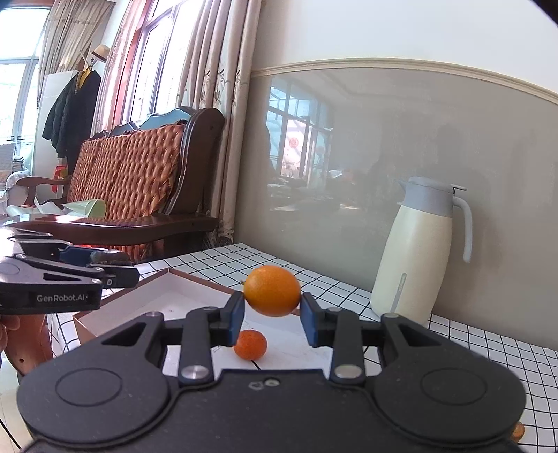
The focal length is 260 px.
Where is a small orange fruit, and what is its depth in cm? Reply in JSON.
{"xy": [272, 290], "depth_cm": 13.6}
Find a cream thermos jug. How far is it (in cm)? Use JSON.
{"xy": [413, 263], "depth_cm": 40.0}
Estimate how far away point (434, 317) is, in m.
0.460
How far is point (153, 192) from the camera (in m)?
0.732
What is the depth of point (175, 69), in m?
1.210
